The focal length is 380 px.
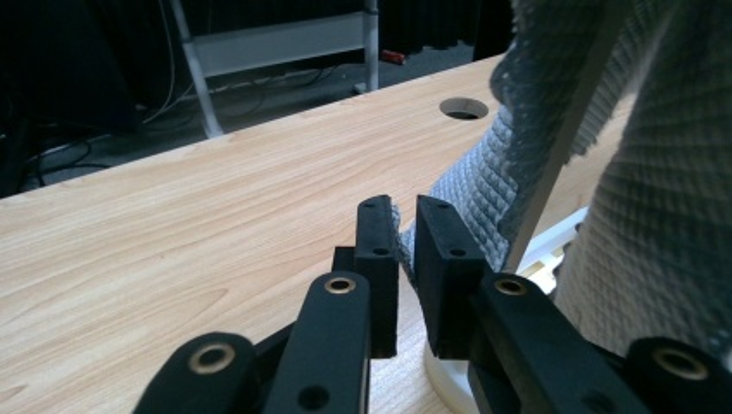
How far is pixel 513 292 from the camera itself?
0.07 metres

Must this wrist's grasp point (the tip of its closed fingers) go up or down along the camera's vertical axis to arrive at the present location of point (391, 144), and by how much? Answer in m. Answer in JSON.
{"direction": "up", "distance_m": 0.064}

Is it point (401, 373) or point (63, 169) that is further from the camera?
point (63, 169)

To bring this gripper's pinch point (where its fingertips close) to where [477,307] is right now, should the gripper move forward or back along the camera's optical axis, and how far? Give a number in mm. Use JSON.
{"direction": "back", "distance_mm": 41}

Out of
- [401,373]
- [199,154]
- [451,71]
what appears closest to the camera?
[401,373]

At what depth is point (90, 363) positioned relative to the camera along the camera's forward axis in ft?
0.61

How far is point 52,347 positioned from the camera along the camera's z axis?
19.3cm

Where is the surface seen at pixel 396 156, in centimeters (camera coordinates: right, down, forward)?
(2.5, -4.4, 32.0)

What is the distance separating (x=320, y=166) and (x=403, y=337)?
163mm

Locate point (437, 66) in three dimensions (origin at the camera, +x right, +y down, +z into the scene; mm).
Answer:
(404, -801, 2120)

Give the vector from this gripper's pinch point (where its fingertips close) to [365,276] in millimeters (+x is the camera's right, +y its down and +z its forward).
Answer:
(-10, 7, -35)

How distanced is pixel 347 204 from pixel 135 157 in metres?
1.46

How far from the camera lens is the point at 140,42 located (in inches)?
59.20

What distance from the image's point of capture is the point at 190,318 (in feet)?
0.67

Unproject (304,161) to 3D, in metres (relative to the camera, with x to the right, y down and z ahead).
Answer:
(-0.052, -0.039, 0.315)

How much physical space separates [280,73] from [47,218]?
1807mm

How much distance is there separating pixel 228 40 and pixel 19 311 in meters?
1.37

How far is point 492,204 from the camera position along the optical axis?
4.12 inches

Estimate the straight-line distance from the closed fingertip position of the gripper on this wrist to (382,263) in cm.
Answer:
3.7

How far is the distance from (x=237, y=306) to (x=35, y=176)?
1575mm

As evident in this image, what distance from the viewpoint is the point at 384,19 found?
2.02m

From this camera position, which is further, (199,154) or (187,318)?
(199,154)

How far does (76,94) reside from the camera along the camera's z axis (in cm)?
125.5

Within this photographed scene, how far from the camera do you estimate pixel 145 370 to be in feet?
0.60

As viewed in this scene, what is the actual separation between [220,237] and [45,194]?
0.15m

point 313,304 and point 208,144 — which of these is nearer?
point 313,304

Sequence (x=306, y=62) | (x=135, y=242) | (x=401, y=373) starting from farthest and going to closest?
(x=306, y=62), (x=135, y=242), (x=401, y=373)
